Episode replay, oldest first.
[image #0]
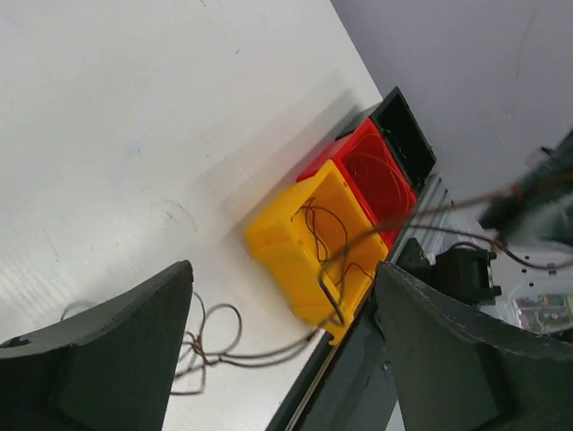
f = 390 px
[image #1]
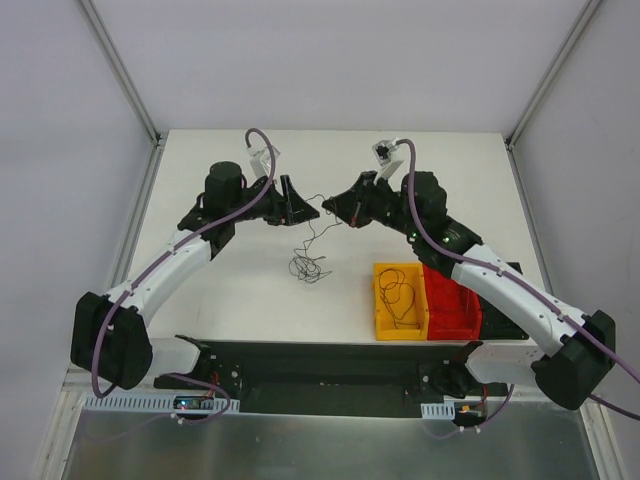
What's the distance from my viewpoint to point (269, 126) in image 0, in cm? approx. 49.9 cm
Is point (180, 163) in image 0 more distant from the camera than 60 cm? no
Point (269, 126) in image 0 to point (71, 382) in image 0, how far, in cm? approx. 45.6 cm
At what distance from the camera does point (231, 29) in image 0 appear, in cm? approx. 49.2 cm
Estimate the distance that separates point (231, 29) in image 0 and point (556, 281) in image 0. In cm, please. approx. 50.9 cm
